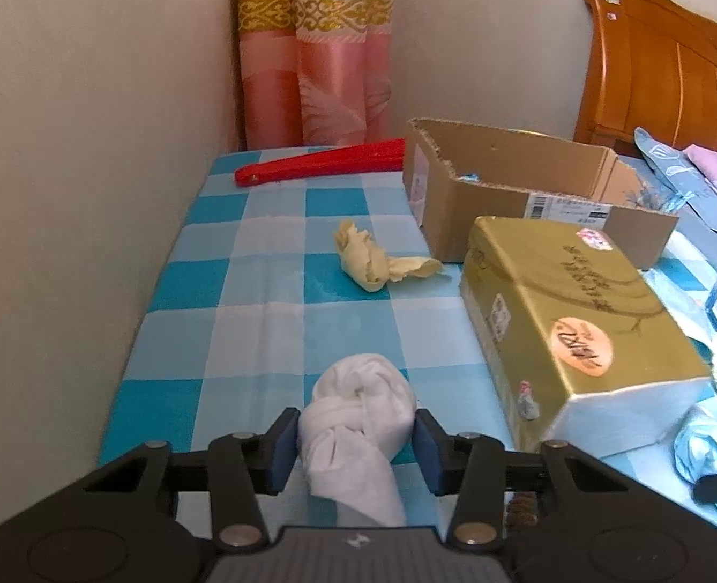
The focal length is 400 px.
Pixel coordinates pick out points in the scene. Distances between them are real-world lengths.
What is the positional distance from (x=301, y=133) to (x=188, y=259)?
375 millimetres

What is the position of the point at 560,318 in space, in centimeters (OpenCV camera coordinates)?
(8.7, 1.0, 15.6)

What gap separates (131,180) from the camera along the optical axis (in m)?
0.227

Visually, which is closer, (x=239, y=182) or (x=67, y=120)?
(x=67, y=120)

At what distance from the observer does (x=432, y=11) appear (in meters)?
0.906

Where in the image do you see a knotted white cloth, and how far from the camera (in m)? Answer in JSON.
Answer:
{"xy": [362, 419], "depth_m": 0.128}

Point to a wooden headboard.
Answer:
(684, 70)

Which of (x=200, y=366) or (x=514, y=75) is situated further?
(x=514, y=75)

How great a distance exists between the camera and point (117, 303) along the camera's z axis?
0.679 ft

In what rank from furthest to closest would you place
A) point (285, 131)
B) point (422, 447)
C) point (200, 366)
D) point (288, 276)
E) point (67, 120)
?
point (285, 131)
point (288, 276)
point (200, 366)
point (67, 120)
point (422, 447)

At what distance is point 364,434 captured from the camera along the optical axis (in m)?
0.125

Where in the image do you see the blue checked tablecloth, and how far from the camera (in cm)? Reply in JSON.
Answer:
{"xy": [254, 242], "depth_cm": 30.9}

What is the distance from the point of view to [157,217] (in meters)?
0.276

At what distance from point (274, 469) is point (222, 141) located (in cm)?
48.5

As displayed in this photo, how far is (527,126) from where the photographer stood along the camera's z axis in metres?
1.146

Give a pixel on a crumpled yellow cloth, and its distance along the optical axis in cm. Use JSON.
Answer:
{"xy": [367, 258], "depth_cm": 25.0}

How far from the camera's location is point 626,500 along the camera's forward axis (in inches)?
2.21

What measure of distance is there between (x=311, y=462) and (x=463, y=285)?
0.169 m

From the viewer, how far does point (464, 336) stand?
23.4 centimetres

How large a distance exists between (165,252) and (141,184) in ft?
0.213

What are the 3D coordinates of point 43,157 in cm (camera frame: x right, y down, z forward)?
(-13.8, -6.3, 12.8)
